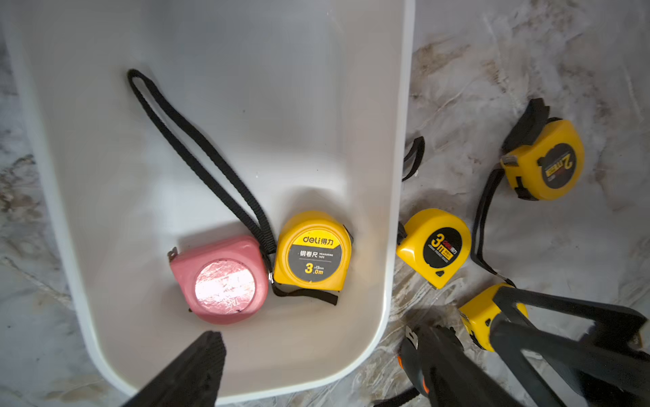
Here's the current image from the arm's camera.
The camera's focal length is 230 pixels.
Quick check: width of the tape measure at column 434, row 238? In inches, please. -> About 2.3in across.
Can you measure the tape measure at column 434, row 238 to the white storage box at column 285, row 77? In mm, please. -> Roughly 163mm.
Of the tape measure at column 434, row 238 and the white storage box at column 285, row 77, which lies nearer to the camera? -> Should be the white storage box.
